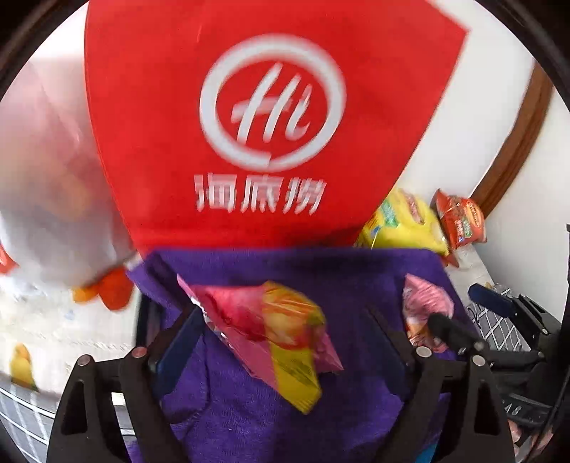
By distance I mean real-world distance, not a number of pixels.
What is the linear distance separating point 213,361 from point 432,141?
41.2 centimetres

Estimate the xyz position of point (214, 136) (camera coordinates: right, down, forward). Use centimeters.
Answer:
(-3.9, -6.5, 11.3)

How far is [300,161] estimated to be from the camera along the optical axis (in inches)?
5.38

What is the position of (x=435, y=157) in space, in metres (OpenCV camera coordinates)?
(0.269, -0.157, 0.288)

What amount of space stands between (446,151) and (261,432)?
0.47m

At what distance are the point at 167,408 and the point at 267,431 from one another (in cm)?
7.5

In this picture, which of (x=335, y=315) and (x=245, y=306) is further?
(x=335, y=315)

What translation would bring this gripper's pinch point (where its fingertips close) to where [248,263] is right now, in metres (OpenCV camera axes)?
(-0.027, -0.021, 0.056)

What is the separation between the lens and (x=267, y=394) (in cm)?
14.1

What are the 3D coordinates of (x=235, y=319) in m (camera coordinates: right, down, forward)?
(-0.026, 0.041, 0.119)

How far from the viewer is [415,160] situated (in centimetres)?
28.9

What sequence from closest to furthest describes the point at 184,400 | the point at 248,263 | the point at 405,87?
the point at 405,87, the point at 184,400, the point at 248,263

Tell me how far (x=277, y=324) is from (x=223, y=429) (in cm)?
10.0

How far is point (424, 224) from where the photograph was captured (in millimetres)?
274

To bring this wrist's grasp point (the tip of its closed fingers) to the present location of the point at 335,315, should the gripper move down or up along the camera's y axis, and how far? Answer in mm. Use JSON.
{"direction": "down", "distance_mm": 28}

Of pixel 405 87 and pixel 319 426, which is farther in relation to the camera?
pixel 319 426

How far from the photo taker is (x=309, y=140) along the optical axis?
0.411 ft

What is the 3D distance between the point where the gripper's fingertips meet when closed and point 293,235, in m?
0.08

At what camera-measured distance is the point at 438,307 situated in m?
0.16

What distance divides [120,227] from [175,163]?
0.358 ft

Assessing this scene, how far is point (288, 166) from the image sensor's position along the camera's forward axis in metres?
0.14

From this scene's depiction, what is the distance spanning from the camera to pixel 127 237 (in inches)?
7.19

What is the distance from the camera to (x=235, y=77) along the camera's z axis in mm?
86

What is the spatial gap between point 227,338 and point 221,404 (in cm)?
6.7

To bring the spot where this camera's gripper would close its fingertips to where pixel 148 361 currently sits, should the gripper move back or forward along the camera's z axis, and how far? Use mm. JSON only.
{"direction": "back", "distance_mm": 67}

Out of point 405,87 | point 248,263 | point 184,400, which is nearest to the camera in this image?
point 405,87

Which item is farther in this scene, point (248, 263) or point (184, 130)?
point (248, 263)
